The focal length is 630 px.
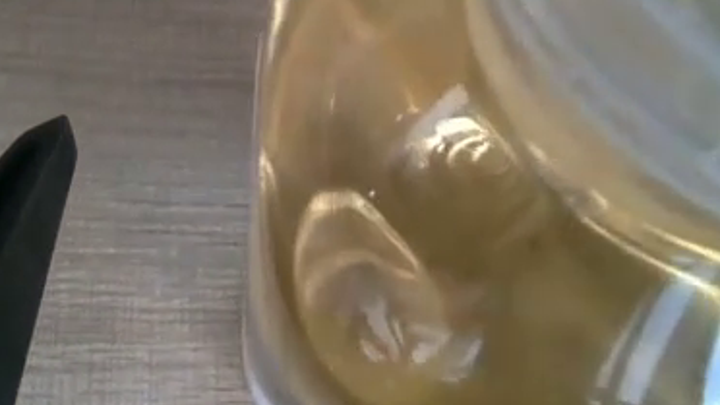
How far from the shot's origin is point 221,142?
0.190 m

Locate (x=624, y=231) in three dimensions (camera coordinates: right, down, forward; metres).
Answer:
(0.076, 0.008, 0.196)

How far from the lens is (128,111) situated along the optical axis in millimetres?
186

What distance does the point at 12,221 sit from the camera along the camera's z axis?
3.35 inches

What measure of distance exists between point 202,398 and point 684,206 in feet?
0.516

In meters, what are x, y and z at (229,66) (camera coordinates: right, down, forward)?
(-0.043, -0.045, 0.199)

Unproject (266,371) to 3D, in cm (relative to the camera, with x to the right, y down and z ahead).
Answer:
(-2.6, 4.6, 17.1)

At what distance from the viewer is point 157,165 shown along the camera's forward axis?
0.183 m

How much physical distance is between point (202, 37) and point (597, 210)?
0.134m

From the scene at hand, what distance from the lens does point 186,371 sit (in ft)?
0.546

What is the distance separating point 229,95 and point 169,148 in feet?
0.086

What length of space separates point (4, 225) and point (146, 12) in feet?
0.439

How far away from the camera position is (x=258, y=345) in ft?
0.566

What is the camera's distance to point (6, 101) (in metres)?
0.176

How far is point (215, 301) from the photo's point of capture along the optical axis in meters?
0.174

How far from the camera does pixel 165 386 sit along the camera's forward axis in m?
0.164

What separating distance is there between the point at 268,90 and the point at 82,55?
6.1 centimetres

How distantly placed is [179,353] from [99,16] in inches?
4.41
